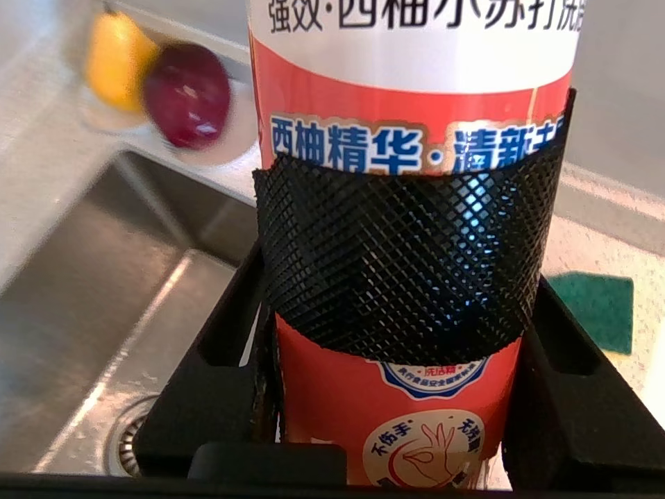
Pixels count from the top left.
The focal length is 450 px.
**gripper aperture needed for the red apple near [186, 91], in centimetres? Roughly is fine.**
The red apple near [186, 91]: about 7 centimetres.

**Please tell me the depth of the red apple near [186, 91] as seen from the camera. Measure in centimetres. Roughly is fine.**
Approximately 37 centimetres.

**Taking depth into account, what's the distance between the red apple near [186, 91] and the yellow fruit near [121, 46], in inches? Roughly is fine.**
Roughly 3 inches.

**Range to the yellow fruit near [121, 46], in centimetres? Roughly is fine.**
Somewhere near 38 centimetres.

